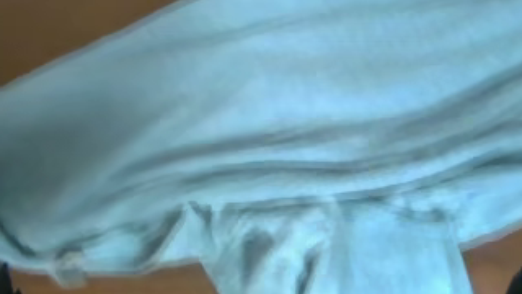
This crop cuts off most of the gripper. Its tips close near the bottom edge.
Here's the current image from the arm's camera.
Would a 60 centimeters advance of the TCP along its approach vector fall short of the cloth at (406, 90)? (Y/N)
N
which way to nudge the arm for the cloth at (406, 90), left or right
Right
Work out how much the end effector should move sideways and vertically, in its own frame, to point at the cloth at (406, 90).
10.1 centimeters right / 7.8 centimeters down
